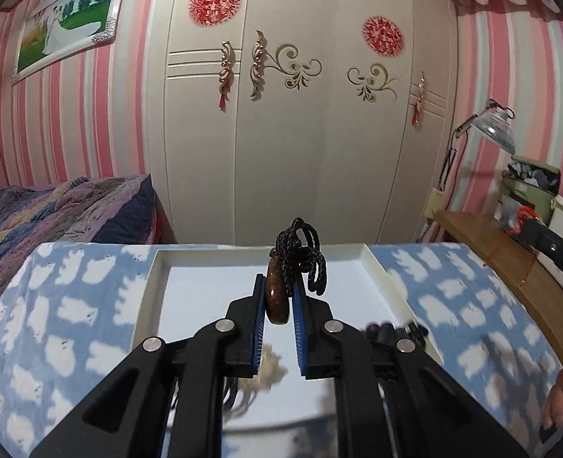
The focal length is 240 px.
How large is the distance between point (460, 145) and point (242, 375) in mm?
1513

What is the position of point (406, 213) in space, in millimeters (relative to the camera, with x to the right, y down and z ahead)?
(736, -89, 1250)

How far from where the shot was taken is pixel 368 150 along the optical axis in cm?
103.6

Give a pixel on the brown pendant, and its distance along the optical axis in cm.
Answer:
(276, 300), 10.5 cm

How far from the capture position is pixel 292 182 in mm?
1075

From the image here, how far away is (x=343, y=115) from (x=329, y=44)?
1.112 ft

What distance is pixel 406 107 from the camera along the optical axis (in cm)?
93.0

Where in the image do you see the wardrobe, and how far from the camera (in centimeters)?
(309, 132), 96.4 centimeters

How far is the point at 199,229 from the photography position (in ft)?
3.692

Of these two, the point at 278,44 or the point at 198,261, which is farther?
the point at 278,44

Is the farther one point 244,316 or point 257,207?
point 257,207

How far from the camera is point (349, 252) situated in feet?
1.246

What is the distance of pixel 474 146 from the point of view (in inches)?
36.10

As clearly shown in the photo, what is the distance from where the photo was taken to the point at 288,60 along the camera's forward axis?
0.782 meters

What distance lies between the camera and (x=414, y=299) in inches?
12.52

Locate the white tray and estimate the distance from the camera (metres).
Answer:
(377, 266), 0.342 metres

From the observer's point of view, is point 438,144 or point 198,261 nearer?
point 198,261

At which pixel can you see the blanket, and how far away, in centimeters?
[87, 316], 21.4 centimeters

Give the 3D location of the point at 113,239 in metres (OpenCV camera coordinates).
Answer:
(-0.590, 0.041, 0.674)

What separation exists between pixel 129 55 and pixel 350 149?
1.572 meters

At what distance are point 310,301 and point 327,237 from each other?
119.3 cm
